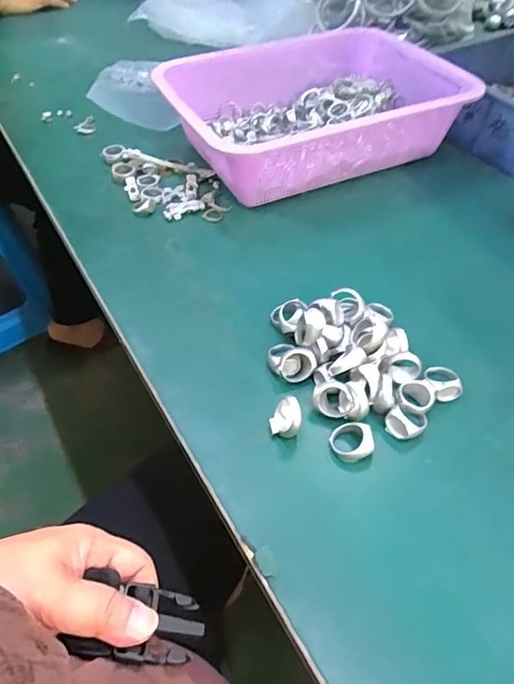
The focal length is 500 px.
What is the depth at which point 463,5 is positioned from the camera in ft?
2.173

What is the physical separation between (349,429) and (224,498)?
9.2cm

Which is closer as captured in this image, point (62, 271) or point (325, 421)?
point (325, 421)

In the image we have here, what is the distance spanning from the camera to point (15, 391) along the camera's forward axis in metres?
1.221

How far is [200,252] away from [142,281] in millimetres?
62

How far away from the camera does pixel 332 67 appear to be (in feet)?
2.054

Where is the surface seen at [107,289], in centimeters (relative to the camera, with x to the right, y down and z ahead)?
(-13.2, -4.7, 43.7)

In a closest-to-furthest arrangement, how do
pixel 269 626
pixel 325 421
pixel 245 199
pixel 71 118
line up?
pixel 325 421, pixel 245 199, pixel 71 118, pixel 269 626

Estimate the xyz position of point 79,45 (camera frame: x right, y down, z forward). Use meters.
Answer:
(-0.279, -0.467, 0.782)

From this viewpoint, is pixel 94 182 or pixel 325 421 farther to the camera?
pixel 94 182

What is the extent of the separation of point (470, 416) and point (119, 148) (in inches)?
17.91

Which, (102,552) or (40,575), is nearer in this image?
(40,575)

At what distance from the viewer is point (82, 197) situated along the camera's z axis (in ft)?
1.694

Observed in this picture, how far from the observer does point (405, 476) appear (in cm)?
31.5

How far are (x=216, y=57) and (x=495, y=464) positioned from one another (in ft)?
1.680

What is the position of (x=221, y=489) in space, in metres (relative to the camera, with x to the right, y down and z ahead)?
(-0.022, 0.092, 0.308)

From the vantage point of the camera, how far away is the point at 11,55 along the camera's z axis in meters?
0.764

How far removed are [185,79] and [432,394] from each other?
43.3cm

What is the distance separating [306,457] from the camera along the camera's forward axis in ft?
1.058

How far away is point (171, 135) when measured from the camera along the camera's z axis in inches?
23.40

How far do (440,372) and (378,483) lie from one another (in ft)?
0.331

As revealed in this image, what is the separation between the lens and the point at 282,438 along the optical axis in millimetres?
328

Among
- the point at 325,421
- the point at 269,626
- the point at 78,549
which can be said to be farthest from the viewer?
the point at 269,626
